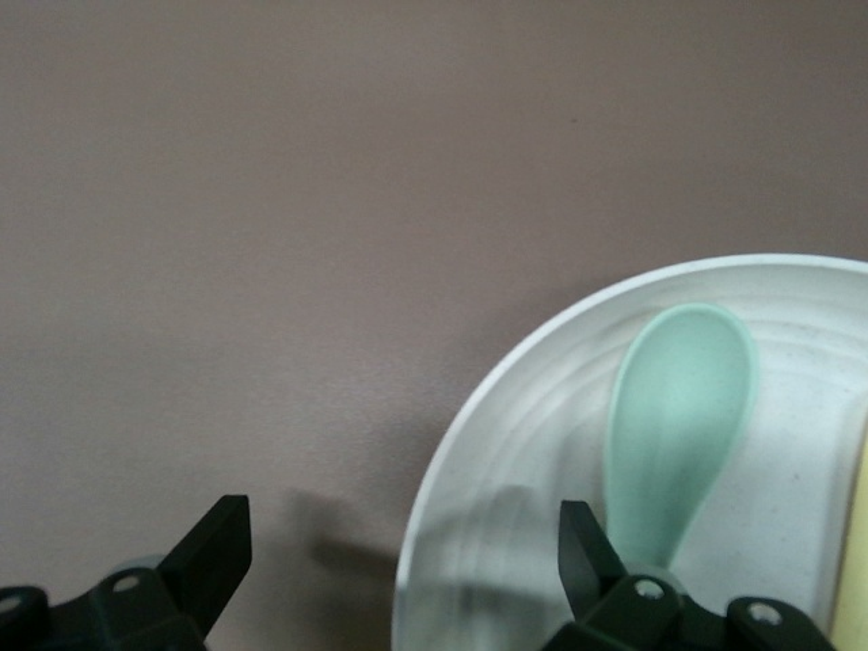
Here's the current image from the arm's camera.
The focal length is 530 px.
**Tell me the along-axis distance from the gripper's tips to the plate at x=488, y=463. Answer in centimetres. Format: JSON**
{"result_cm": 0.5}

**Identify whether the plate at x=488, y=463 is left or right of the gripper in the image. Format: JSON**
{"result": "right"}

